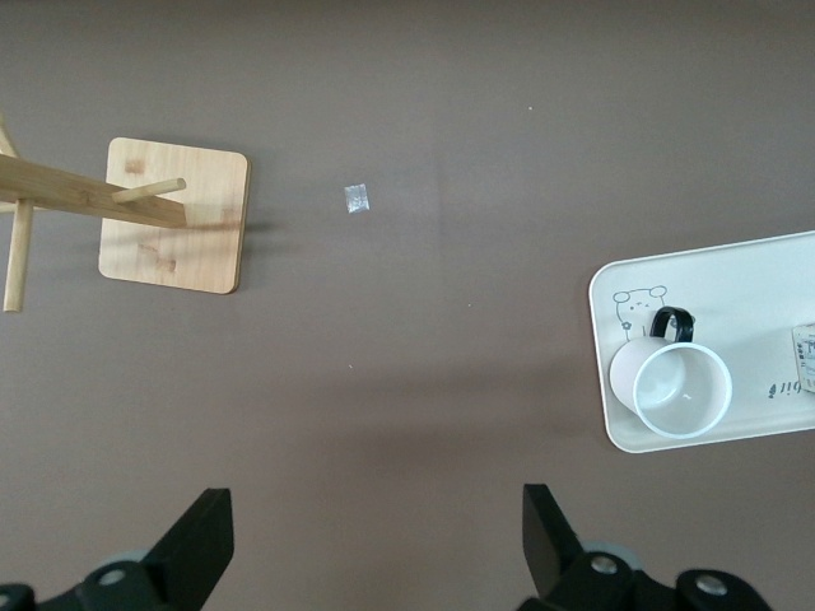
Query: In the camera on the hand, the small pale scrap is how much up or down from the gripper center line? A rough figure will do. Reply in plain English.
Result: Relative to where the jaws point in the wrist view, the small pale scrap is 16 cm up.
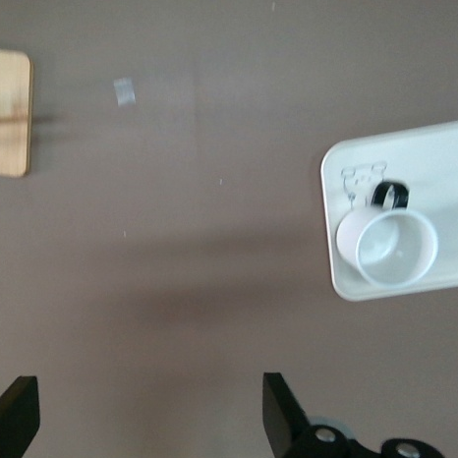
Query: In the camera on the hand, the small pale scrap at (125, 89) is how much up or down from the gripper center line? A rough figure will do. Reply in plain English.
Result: Relative to where the jaws point in the wrist view, the small pale scrap at (125, 89) is 23 cm up.
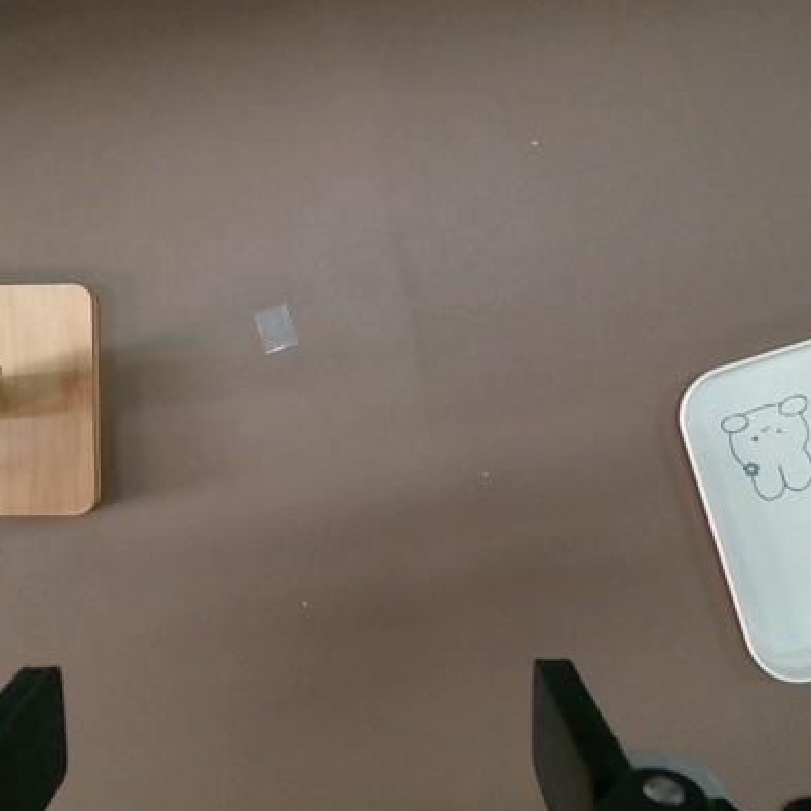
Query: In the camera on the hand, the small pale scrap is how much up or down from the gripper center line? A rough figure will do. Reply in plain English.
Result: Relative to where the jaws point in the wrist view, the small pale scrap is 6 cm up.
